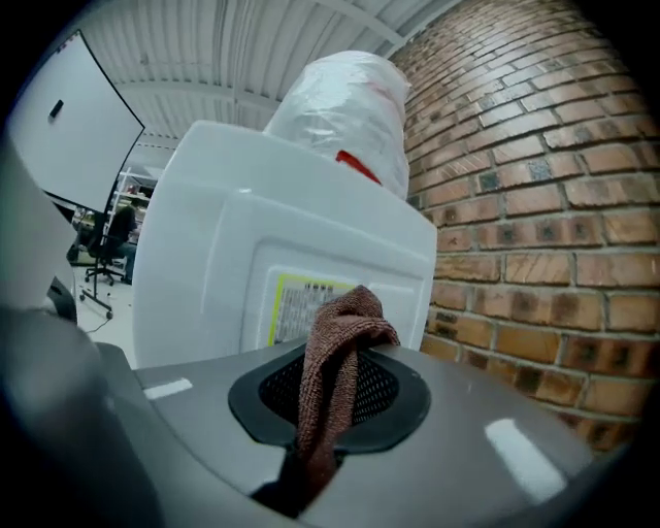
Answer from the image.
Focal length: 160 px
(1) Report the depth value at pixel (395, 291).
A. 23.3 centimetres B. 14.2 centimetres C. 38.0 centimetres D. 62.0 centimetres
Solution: B
(2) distance from pixel (463, 213) to the brown terry cloth seen at (333, 351)?
A. 36.9 centimetres B. 17.3 centimetres
Solution: A
(3) Along the viewing direction, how far away is the brown terry cloth seen at (333, 351)?
A. 3.4 centimetres B. 6.9 centimetres
Solution: B
(4) How far off is pixel (316, 352) from pixel (276, 234)?
A. 7.0 centimetres B. 4.1 centimetres
Solution: A
(5) How far is pixel (353, 158) from me, looking through this camera?
A. 34.7 centimetres B. 17.1 centimetres
Solution: B
(6) Identify the one closer to the camera: pixel (232, 302) or pixel (463, 213).
A. pixel (463, 213) B. pixel (232, 302)
Solution: B
(7) Kindly provide the distance between pixel (395, 291) and pixel (246, 217).
A. 13.8 centimetres B. 25.4 centimetres C. 46.8 centimetres
Solution: A
(8) How far away from the viewer does pixel (276, 234) sit?
A. 9.2 centimetres B. 6.4 centimetres C. 4.5 centimetres
Solution: A
